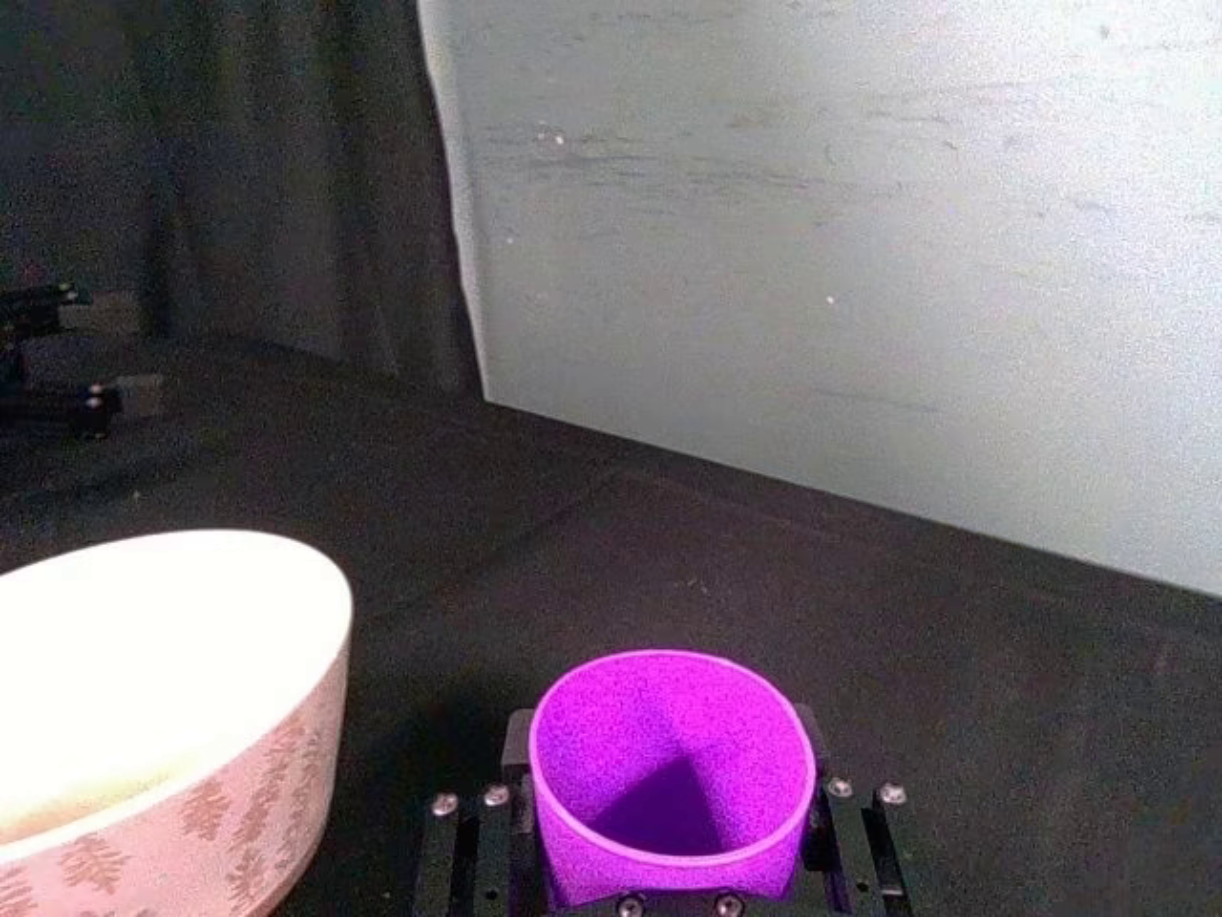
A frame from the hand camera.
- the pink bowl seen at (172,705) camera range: 25.6 centimeters.
